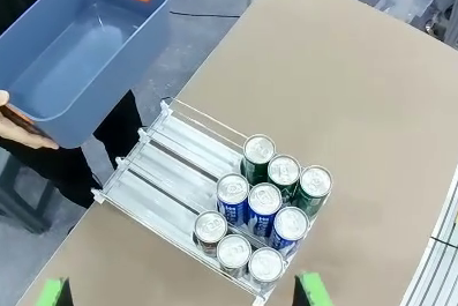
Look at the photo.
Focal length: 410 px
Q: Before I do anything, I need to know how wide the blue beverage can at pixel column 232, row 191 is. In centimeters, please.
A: 4.4 cm.
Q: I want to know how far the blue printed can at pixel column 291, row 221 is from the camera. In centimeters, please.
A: 59.4 cm.
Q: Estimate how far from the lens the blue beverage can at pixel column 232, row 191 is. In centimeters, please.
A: 62.7 cm.
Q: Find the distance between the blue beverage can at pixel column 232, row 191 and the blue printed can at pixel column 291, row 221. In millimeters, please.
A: 101 mm.
